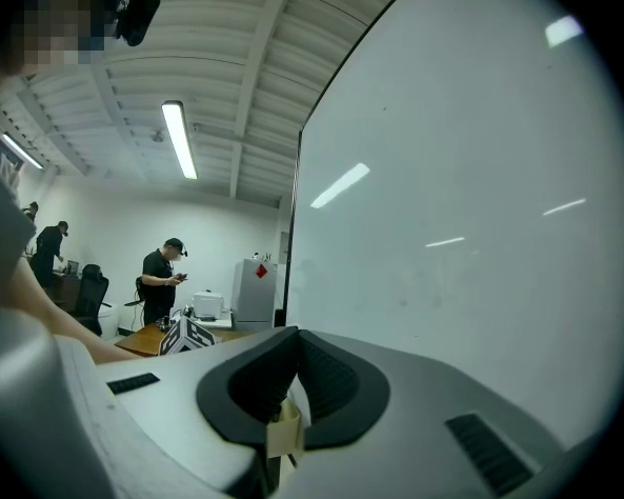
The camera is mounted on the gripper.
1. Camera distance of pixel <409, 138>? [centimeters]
~11.7 cm
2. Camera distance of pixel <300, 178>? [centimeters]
~38.1 cm
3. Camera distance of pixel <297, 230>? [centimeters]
~34.6 cm
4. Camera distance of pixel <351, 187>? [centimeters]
~19.0 cm
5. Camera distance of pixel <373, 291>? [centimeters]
~14.1 cm
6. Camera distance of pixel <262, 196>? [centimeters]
~274.7 cm
